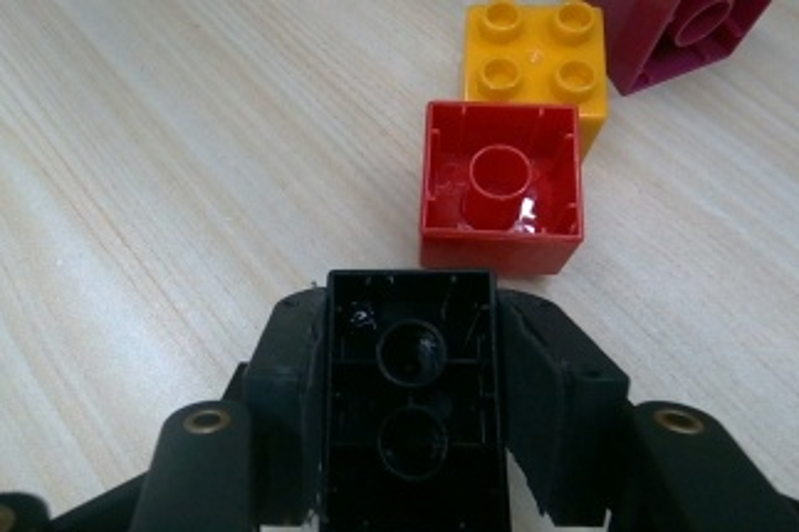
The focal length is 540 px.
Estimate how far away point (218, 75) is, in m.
0.15
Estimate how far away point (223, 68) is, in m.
0.15
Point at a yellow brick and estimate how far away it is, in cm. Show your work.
Position in the image: (535, 63)
Endpoints: (463, 79), (607, 79)
Span in pixels = 607 - 463 = 144 px
Physical span ~ 3.2 cm
Distance from the camera = focal length * physical span / span in pixels = 540 * 3.2 / 144 = 12.0 cm
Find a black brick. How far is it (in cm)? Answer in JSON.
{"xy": [414, 397], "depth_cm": 8.8}
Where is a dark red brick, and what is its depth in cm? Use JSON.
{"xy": [688, 38], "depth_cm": 12.8}
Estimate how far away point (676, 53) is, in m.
0.14
